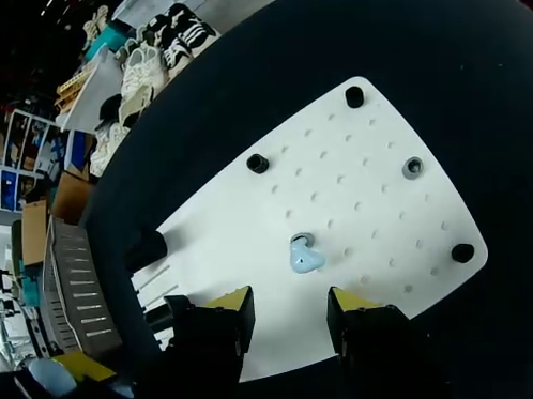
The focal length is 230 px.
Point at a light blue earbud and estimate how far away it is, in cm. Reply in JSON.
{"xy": [306, 254], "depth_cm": 10.7}
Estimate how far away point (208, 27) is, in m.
0.521
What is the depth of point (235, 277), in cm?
15.4
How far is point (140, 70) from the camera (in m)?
0.557
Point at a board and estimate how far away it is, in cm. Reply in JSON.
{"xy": [372, 203], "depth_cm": 12.9}
